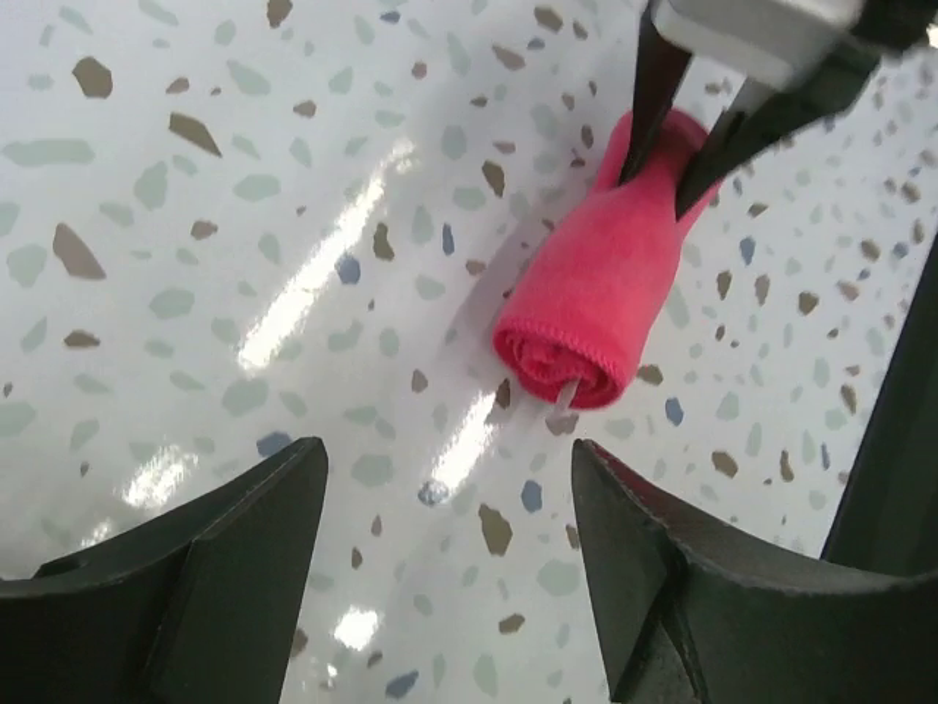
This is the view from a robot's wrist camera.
> Fingertips to the pink towel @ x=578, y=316: how far? Roughly is fine. Use a full sentence.
The pink towel is located 11 centimeters from the end effector's fingertips.
